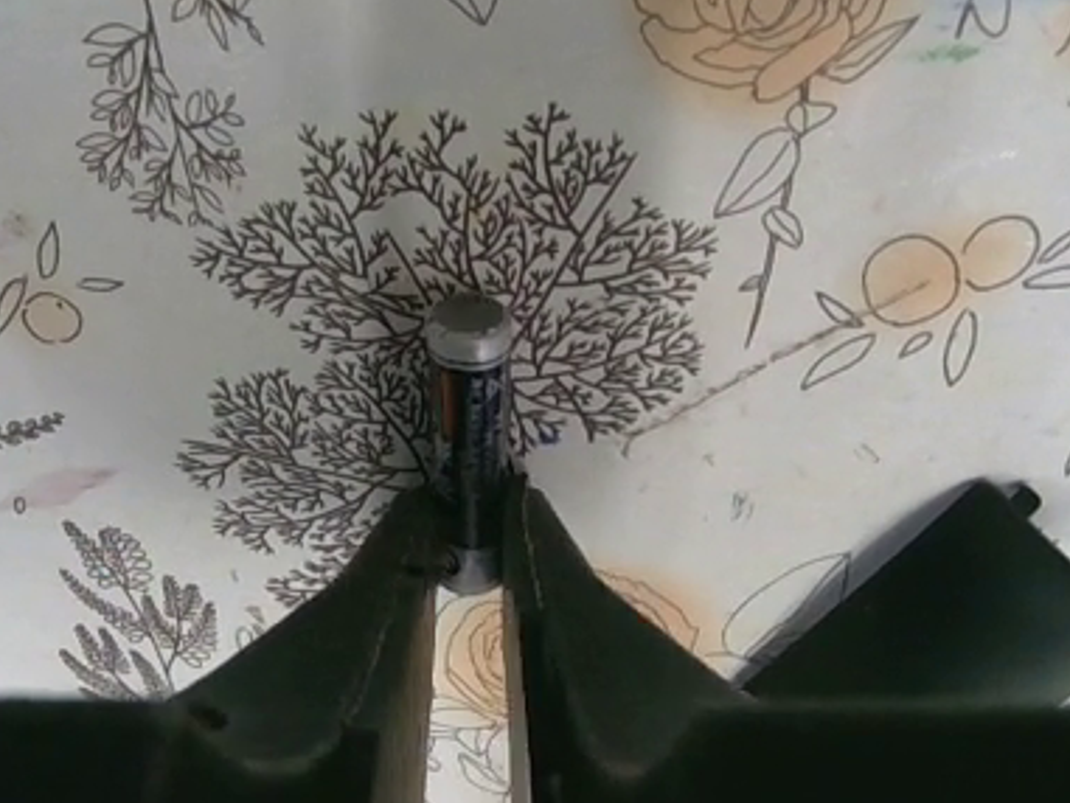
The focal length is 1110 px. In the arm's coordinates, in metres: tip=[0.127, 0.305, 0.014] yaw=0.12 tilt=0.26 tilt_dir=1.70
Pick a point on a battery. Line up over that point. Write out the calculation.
Battery: at (464, 327)
Where the gripper would land: (471, 507)
Gap right in the picture ~ 0.000 m
Gap up in the picture ~ 0.032 m
Picture right, in the arm's axes = (cos(yaw), sin(yaw)) = (cos(0.12), sin(0.12)) = (0.993, 0.120)
Picture up, in the arm's axes = (-sin(yaw), cos(yaw)) = (-0.120, 0.993)
Move = gap right * picture right + gap up * picture up = 0.000 * (0.993, 0.120) + 0.032 * (-0.120, 0.993) = (-0.004, 0.032) m
Target = tip + move = (0.127, 0.305) + (-0.004, 0.032) = (0.123, 0.337) m
Length of the move = sqrt((-0.004)**2 + 0.032**2) = 0.032 m
Lined up before moving (within 0.02 m)? 0.032 >= 0.02, so no
